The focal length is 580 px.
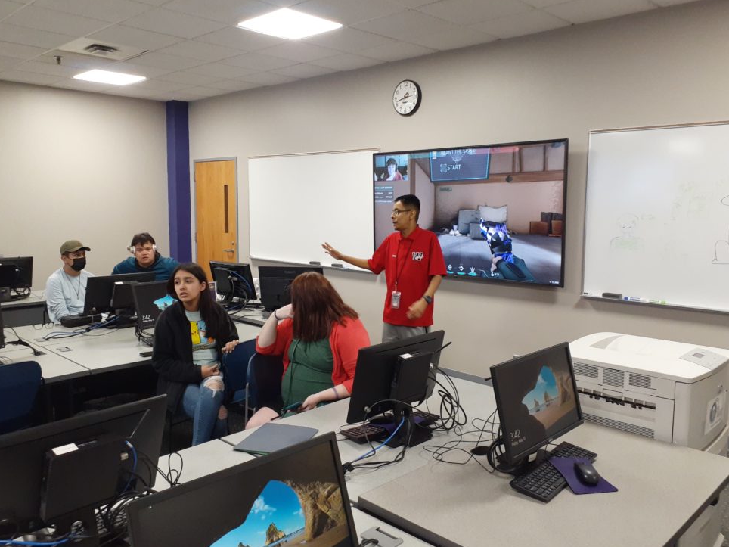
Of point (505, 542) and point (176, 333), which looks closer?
point (505, 542)

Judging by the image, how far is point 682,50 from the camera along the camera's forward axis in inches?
145

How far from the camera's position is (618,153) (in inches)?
157

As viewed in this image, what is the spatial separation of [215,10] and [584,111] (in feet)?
8.70

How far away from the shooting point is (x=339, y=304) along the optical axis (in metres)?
2.84

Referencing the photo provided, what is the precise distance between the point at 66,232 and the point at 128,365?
4270 millimetres

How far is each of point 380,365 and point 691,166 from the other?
106 inches

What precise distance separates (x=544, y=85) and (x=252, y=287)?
2790mm

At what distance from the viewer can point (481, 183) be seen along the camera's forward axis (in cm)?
468

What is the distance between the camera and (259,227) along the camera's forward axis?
6846 millimetres

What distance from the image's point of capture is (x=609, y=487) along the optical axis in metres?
1.86

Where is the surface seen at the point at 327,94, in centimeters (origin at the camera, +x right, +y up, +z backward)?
(-37, 182, -588)

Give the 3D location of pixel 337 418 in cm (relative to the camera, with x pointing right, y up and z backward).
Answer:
(-11, -61, -246)

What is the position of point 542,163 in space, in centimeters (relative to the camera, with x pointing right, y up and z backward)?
(131, 82, -429)

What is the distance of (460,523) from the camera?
164 centimetres

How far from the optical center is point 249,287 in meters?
4.82

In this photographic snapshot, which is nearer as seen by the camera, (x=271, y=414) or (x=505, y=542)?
(x=505, y=542)

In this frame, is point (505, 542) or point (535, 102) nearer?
point (505, 542)

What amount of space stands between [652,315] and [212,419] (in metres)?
2.92

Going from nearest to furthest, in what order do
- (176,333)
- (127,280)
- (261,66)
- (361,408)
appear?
1. (361,408)
2. (176,333)
3. (127,280)
4. (261,66)

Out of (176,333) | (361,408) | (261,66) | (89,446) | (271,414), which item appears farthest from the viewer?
(261,66)

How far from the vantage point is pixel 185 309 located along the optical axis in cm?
335

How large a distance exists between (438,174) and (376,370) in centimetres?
309
